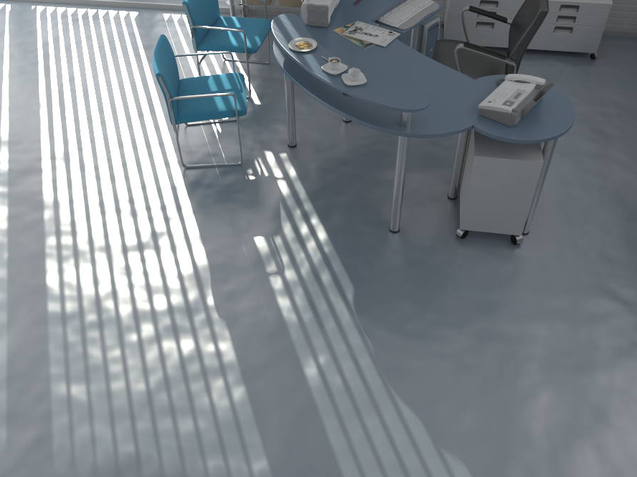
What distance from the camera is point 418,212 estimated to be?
3885mm

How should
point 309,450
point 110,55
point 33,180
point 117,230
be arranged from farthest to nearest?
point 110,55 > point 33,180 > point 117,230 > point 309,450

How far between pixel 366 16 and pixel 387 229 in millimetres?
1427

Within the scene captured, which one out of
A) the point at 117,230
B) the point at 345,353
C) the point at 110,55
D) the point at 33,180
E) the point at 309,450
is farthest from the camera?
the point at 110,55

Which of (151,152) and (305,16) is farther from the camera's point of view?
(151,152)

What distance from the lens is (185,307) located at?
11.1 ft

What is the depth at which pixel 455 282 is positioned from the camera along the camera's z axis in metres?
3.48

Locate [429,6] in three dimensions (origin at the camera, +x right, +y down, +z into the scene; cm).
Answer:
(75, -159, 430)

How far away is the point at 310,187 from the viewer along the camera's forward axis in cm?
406

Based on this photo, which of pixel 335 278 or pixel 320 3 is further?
pixel 320 3

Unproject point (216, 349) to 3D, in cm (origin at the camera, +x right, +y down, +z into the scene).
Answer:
(-51, 56, 319)

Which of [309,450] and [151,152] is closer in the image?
[309,450]

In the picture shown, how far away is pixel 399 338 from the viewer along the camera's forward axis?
322 cm

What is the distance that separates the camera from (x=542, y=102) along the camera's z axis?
3367 mm

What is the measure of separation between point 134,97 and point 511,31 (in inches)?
109

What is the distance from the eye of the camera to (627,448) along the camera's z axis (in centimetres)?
279

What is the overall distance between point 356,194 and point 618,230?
1.58 m

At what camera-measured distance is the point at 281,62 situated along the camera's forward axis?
368cm

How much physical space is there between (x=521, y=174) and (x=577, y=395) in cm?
114

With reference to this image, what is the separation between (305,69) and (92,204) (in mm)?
1614

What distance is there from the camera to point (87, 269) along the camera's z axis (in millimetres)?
3578

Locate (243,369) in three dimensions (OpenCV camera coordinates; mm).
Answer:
(-364, 639, 3102)

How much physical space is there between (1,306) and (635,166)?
3951mm
